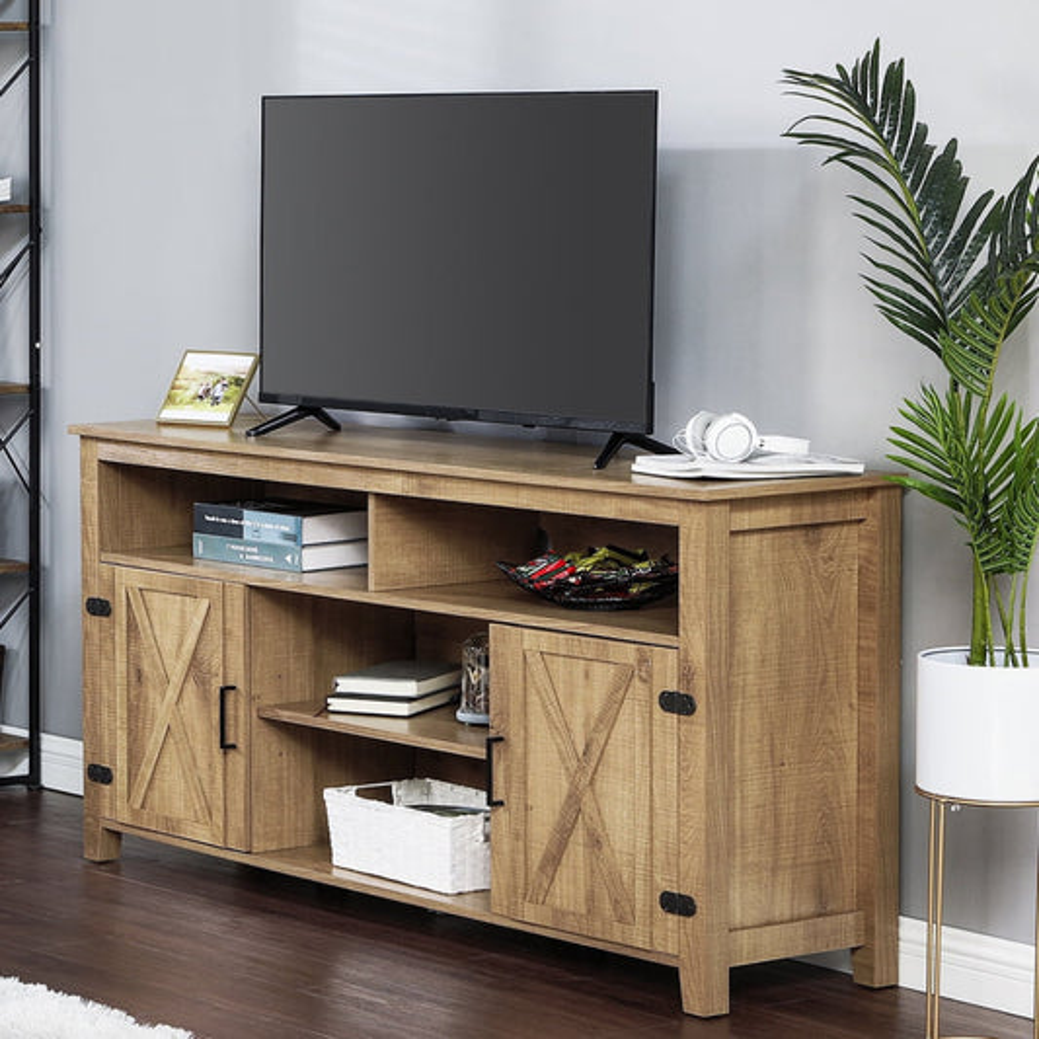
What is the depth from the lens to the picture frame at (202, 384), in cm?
669.7
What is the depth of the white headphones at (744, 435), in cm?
511.4
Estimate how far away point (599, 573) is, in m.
5.46
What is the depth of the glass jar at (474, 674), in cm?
584.9
